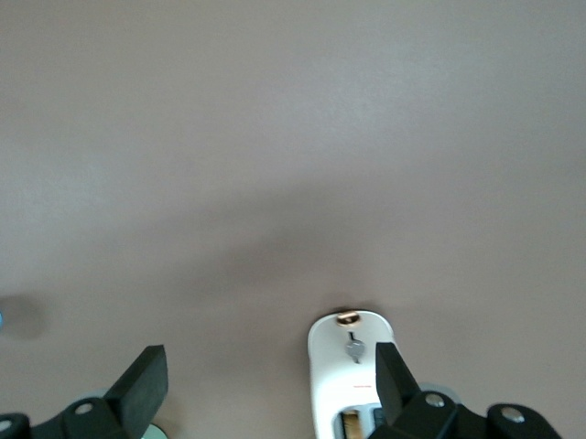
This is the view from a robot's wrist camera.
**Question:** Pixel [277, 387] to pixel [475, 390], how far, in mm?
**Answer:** 345

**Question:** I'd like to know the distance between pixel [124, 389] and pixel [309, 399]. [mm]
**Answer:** 585

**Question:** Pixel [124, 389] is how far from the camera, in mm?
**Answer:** 115

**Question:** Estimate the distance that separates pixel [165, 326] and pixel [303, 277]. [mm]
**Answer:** 259

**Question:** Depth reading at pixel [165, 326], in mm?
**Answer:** 614

